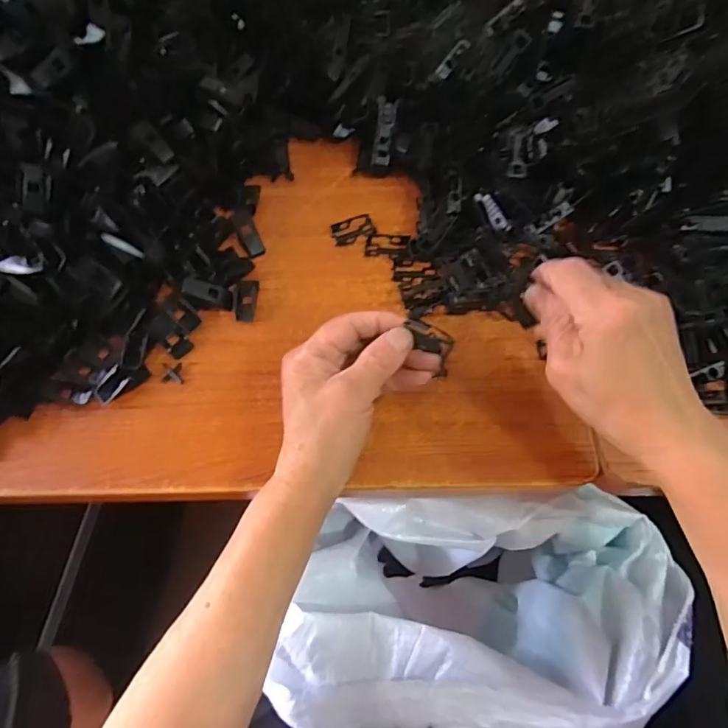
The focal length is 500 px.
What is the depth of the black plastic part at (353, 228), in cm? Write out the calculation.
Edges: (331, 237), (374, 223)
Actual size ≈ 4.0 cm
Apparent size = √((374 - 331)² + (237 - 223)²) = 45 px
Depth = focal length · actual size / apparent size = 500 · 4.0 / 45 = 44.4 cm
